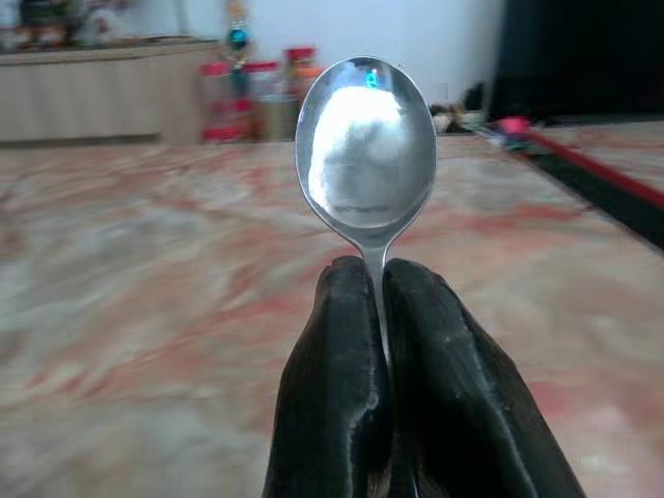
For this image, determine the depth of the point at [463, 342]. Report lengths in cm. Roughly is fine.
6 centimeters
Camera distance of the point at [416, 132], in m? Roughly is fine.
0.12 meters
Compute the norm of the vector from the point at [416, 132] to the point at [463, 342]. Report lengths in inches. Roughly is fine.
3 inches
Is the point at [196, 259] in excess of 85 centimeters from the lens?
Nope
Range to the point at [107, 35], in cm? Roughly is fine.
108 centimeters
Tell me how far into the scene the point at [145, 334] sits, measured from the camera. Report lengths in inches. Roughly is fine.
11 inches
